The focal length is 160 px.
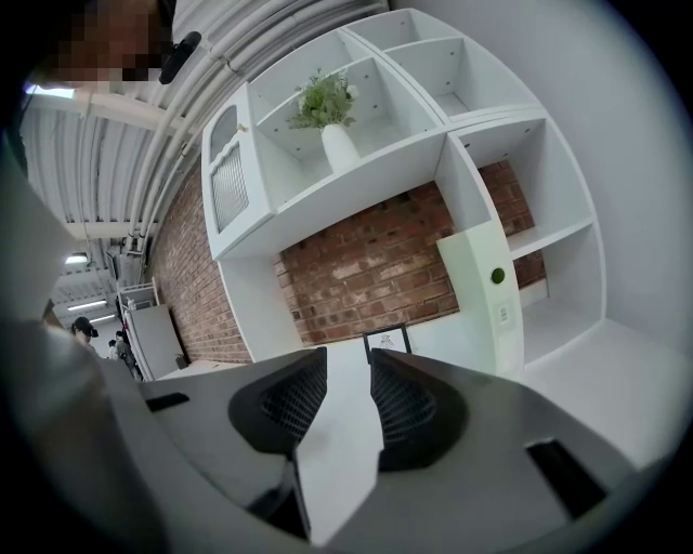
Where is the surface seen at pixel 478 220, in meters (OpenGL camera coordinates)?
(0.272, 0.110, -0.281)

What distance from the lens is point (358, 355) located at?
581 mm

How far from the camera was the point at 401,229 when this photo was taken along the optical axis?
1.877ft

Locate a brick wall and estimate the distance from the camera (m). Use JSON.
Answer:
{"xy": [379, 266], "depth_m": 0.614}

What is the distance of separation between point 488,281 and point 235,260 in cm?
70.6

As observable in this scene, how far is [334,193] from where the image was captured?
1.194 ft

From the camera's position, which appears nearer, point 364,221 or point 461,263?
point 461,263

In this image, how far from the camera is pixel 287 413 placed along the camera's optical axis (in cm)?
6.2

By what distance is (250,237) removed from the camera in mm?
418

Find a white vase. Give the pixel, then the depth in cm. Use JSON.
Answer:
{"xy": [340, 149], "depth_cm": 34.7}

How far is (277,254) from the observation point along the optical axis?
76.1 centimetres

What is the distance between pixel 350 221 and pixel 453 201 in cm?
37.2

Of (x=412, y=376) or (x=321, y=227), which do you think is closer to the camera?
(x=412, y=376)

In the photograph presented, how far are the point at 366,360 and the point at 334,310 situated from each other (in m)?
0.25

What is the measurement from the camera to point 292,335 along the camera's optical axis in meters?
0.66

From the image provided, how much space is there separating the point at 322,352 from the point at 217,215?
57.9 centimetres

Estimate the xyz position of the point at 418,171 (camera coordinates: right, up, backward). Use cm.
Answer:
(18.5, 26.6, -37.0)

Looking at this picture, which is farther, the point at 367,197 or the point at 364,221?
the point at 364,221

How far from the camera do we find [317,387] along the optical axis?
3.56 inches
